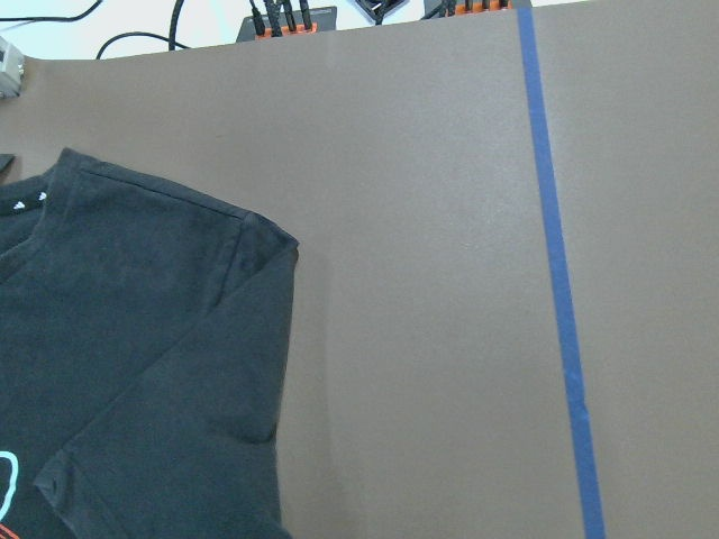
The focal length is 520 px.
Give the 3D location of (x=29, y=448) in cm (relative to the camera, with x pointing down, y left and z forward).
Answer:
(10.9, 19.9, 31.0)

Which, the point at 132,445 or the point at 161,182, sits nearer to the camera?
the point at 132,445

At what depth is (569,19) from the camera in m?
0.354

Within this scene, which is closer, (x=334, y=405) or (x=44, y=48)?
(x=334, y=405)

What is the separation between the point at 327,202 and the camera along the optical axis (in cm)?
33.7

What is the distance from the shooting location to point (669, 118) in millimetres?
324

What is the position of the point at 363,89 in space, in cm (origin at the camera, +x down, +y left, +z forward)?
(-12.3, -0.2, 35.9)

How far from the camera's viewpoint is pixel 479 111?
342 mm

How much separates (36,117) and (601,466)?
1.449 ft

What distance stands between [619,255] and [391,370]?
148mm

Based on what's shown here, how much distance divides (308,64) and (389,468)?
0.899 feet

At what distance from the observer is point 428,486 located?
10.91 inches

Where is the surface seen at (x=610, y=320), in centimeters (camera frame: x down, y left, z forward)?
(3.0, -14.0, 29.1)

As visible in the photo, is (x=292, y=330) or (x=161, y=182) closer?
(x=292, y=330)

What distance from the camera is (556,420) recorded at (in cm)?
27.9

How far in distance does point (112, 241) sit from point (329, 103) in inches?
6.84

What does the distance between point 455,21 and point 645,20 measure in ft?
0.413

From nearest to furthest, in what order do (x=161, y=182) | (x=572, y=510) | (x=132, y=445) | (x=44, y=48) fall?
(x=572, y=510), (x=132, y=445), (x=161, y=182), (x=44, y=48)

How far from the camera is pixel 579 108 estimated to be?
333mm

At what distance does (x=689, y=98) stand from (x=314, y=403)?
0.299 meters

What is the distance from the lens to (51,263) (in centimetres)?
34.7

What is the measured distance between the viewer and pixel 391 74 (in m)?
0.359

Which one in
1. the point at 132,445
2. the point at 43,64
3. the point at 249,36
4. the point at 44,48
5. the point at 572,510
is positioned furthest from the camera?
the point at 44,48
